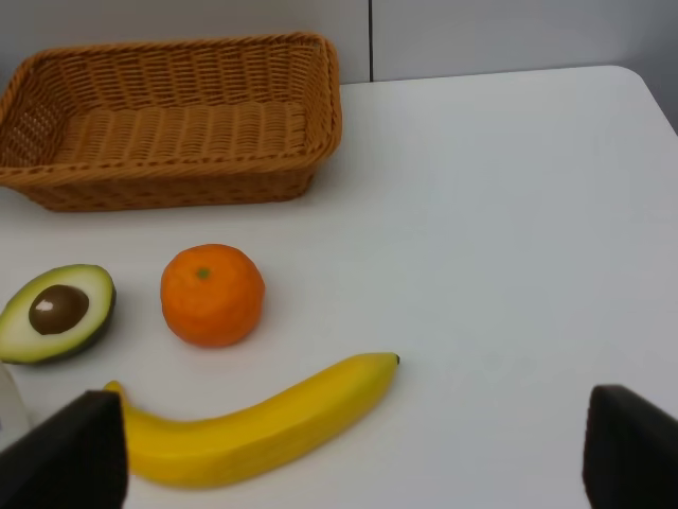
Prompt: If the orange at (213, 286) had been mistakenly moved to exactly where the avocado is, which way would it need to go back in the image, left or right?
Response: right

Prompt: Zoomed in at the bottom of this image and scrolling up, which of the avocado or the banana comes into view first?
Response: the banana

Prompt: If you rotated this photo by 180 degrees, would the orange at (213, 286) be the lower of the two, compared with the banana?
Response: yes

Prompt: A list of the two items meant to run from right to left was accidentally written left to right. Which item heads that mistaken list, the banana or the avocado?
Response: the avocado

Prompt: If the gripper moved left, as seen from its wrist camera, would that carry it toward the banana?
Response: yes

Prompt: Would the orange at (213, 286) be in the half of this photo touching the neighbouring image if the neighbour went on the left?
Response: yes

